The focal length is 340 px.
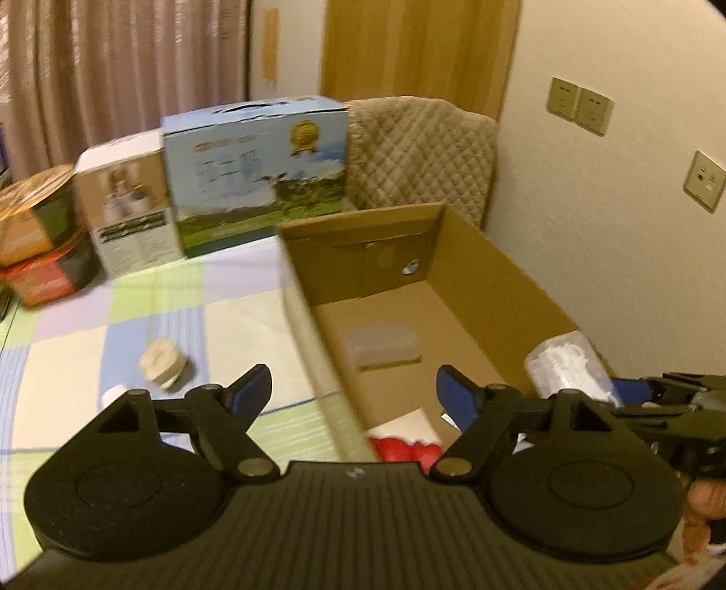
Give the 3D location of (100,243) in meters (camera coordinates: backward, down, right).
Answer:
(-0.384, -0.063, -0.365)

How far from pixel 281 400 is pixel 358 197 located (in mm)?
457

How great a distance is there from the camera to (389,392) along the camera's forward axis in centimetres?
34.4

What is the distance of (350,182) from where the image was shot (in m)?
0.634

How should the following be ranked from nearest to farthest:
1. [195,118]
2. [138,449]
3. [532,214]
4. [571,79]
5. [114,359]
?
[138,449] < [114,359] < [195,118] < [571,79] < [532,214]

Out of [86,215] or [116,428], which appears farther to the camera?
[86,215]

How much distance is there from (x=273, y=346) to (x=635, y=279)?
0.716 m

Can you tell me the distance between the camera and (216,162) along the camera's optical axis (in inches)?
16.02

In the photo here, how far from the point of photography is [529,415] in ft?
0.266

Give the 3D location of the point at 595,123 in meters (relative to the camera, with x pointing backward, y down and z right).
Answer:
(-0.524, -0.351, 0.516)

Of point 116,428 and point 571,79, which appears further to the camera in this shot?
point 571,79

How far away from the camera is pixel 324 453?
11.46 inches

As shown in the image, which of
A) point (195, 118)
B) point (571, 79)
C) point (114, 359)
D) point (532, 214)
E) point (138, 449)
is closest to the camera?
point (138, 449)

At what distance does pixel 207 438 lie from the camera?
0.222 feet

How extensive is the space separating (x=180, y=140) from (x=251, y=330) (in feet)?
0.852

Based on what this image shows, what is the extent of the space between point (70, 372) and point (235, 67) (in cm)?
123.8

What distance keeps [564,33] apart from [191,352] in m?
0.942

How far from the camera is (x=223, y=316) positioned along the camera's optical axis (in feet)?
1.317

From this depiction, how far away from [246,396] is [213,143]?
38.9 centimetres

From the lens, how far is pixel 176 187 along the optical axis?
0.398 metres

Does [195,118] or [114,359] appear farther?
[195,118]

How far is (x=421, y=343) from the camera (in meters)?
0.397

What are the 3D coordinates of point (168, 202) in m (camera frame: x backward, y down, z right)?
(-0.410, -0.118, -0.259)
